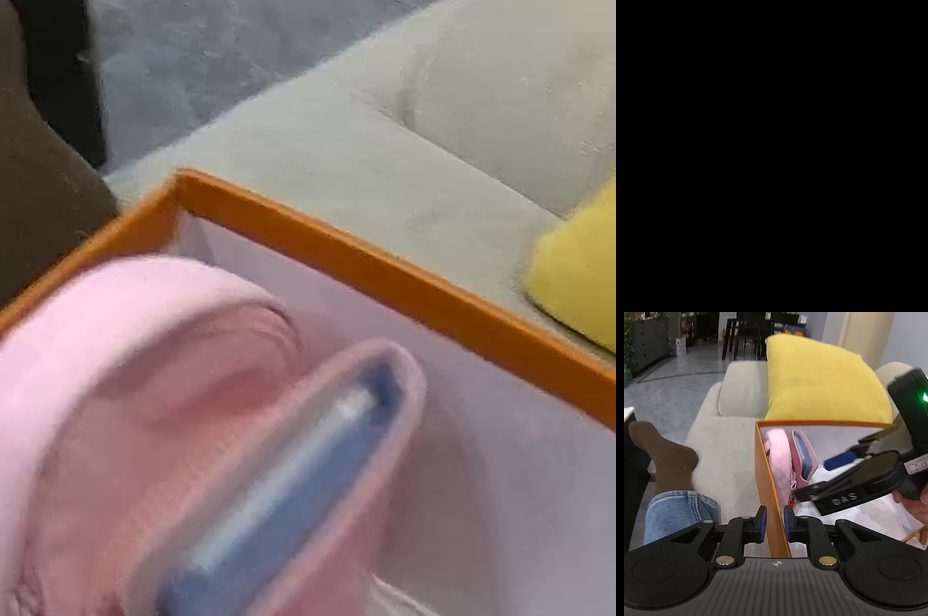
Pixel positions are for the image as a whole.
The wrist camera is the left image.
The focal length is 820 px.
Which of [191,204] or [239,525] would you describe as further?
[191,204]

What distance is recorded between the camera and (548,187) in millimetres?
409

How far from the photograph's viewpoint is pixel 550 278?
31.2cm

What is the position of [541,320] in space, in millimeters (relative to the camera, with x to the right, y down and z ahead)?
(91, 3, 317)

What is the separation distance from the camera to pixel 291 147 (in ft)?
1.408

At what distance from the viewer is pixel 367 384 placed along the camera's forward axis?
0.500 feet

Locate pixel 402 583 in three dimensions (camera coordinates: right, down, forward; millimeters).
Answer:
(27, 72, 214)

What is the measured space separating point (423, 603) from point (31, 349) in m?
0.135

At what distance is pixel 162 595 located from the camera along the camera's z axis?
12.8cm

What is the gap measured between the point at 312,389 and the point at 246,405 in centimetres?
1.3

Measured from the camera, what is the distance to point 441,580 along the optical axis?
0.668 feet

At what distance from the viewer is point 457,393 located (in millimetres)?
162

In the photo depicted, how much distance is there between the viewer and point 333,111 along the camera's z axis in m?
0.459

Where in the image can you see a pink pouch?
(98, 442)

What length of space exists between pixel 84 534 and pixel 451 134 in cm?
36.3

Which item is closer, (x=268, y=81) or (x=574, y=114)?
(x=574, y=114)

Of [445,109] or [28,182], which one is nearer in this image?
[28,182]

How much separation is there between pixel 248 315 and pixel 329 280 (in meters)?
0.022
